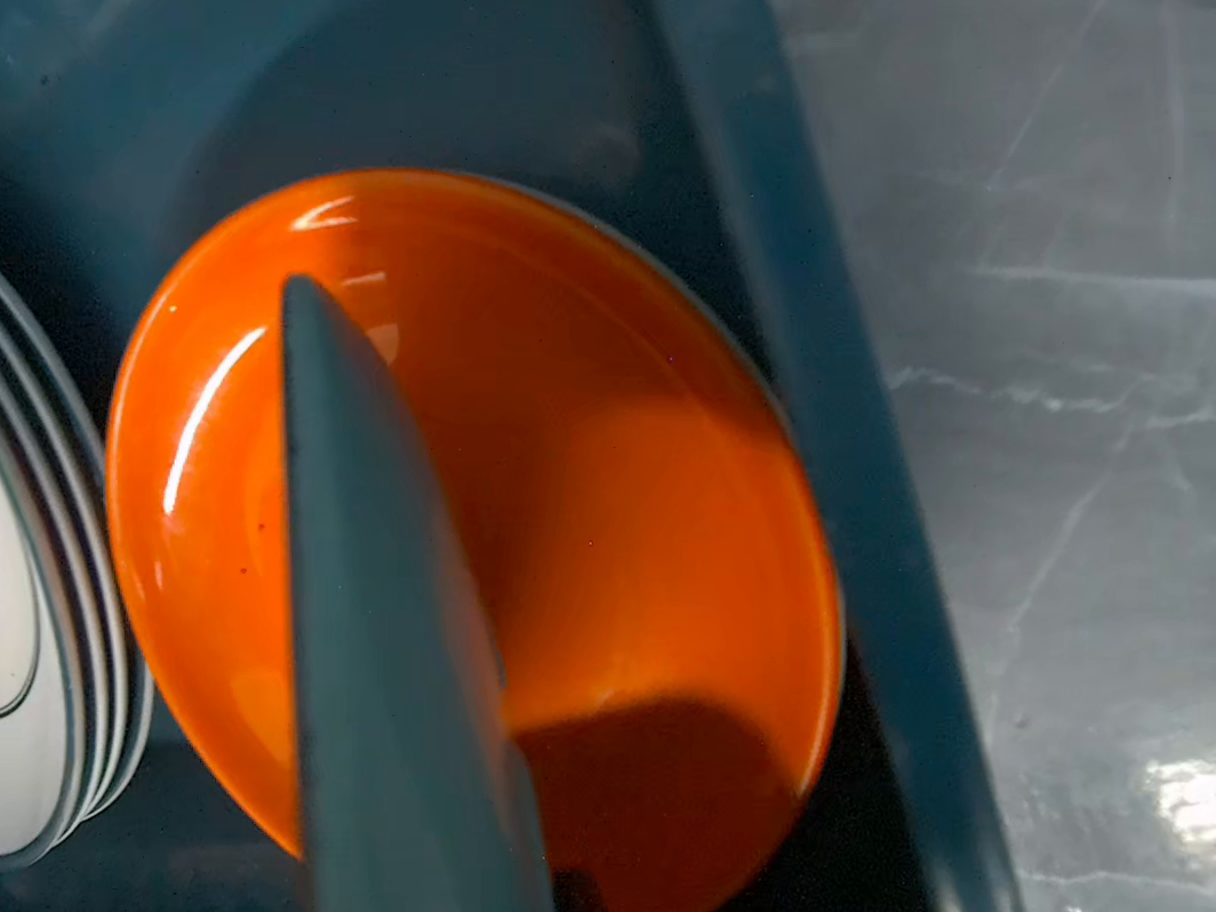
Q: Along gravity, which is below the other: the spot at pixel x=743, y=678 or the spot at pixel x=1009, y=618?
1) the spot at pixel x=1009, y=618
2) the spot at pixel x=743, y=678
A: 1
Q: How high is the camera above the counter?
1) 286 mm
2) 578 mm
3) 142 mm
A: 3
